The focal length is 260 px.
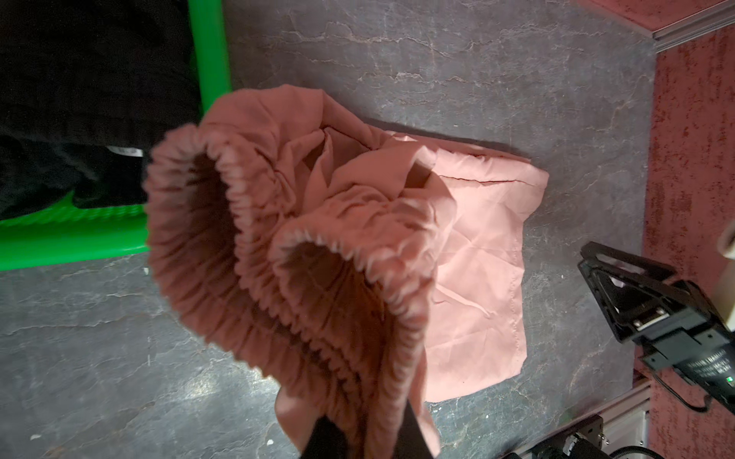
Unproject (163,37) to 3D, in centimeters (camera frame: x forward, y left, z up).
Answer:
(15.5, 12.1, 10.7)

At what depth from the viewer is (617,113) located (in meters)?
0.498

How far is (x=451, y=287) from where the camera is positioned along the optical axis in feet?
1.156

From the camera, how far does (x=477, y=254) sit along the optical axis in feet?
1.213

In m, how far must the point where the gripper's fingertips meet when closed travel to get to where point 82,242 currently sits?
0.167

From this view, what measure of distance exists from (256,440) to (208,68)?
328 millimetres

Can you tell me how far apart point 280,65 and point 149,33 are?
4.92 inches

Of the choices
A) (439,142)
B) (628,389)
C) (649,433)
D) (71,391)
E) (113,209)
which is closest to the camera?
(113,209)

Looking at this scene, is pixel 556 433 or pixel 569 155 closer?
pixel 569 155

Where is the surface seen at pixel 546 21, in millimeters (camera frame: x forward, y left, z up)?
(409, -289, 305)

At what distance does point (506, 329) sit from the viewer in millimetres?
404

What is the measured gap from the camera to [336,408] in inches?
2.72

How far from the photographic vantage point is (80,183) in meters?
0.170

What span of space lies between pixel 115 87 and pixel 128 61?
0.017 m

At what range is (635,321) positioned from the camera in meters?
0.250

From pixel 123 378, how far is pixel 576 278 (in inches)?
25.92

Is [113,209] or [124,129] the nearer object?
[124,129]

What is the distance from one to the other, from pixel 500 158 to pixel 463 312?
0.682 feet

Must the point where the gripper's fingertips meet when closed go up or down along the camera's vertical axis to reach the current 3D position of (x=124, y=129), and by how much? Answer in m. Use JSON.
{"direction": "up", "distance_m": 0.100}

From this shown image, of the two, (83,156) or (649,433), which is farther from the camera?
(649,433)

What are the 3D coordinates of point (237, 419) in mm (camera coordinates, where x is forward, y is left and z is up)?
(268, 132, -186)

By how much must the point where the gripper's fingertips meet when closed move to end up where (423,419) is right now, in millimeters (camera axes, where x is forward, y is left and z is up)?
(143, -55, -114)

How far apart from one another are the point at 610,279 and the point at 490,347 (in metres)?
0.179

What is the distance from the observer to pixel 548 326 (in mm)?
457

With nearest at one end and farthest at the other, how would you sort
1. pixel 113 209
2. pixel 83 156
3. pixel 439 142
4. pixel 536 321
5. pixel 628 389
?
pixel 83 156 < pixel 113 209 < pixel 439 142 < pixel 536 321 < pixel 628 389

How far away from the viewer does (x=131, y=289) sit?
8.99 inches

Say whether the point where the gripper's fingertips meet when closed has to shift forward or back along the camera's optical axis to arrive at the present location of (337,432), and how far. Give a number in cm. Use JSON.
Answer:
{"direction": "back", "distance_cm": 3.0}
